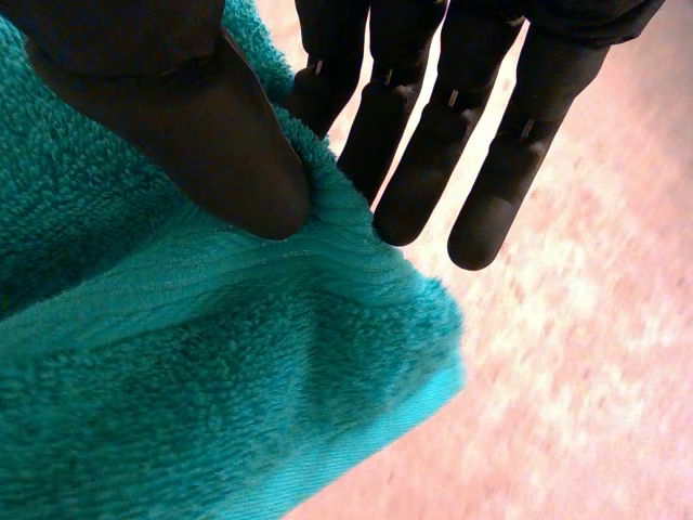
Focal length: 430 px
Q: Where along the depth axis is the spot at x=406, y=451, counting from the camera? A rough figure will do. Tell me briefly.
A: Maybe 22 inches.
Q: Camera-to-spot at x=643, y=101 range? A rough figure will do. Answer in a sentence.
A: The depth is 35 inches.
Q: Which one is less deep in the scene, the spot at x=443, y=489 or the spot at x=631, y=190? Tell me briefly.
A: the spot at x=443, y=489
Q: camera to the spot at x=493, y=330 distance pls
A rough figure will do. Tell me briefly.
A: 26 inches or so.
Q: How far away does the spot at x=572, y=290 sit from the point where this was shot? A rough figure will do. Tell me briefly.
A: Estimated at 28 inches.
